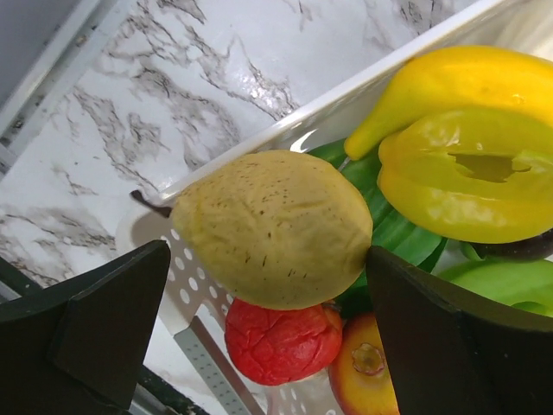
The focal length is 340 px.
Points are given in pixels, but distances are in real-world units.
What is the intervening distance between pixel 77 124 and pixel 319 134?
0.170 meters

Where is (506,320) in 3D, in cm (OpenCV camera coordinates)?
(4.8, 2.3, 7.0)

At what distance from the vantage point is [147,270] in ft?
0.411

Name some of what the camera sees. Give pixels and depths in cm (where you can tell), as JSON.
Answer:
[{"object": "tan speckled fruit", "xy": [268, 221], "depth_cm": 12.5}, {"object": "yellow banana", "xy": [467, 77], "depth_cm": 14.7}, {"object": "white tray", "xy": [285, 130]}]

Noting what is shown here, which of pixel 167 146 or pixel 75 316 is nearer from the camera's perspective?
pixel 75 316

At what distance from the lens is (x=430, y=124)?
0.469ft

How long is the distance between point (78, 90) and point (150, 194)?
8.6 centimetres

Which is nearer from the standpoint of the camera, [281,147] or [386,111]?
[386,111]

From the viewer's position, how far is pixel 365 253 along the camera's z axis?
140mm

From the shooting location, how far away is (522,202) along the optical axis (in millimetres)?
143

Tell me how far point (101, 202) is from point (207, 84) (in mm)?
115

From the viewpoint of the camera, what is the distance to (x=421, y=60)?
158 millimetres

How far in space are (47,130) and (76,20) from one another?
0.081m

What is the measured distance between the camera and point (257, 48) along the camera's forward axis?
0.227 metres

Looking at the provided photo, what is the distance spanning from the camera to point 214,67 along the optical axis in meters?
0.229

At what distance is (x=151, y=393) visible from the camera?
277 mm

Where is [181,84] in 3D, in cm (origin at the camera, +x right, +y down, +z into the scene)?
(-6.7, -8.7, 23.1)
